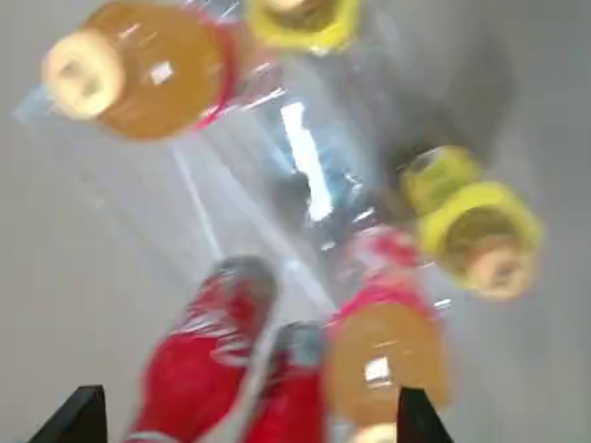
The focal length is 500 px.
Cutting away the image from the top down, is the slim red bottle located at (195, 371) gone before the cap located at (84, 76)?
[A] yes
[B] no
B
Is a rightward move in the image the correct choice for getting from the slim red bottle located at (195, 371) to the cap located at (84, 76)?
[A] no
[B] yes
A
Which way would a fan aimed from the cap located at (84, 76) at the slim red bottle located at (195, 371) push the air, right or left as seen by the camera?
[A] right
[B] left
A
